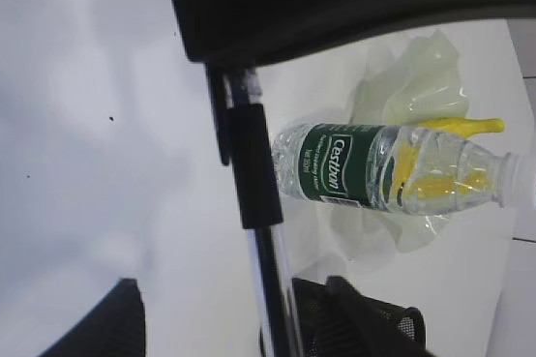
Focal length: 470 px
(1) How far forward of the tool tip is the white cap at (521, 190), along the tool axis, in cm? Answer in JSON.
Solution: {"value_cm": 14.8}
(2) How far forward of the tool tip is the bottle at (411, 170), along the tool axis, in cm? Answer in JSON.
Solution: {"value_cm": 18.4}
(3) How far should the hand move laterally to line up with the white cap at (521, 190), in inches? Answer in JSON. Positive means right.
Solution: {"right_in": 6.8}
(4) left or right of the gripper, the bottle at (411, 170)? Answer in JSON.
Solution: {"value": "right"}
